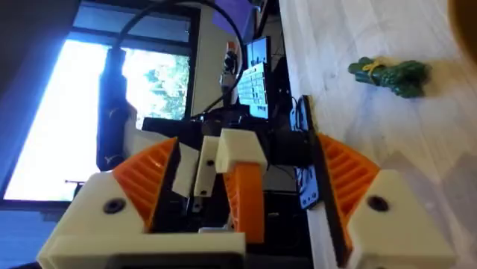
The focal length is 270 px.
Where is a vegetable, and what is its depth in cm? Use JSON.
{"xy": [387, 75], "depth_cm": 25.7}
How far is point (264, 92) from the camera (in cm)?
78.3
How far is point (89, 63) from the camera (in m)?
2.560
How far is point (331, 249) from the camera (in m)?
0.381
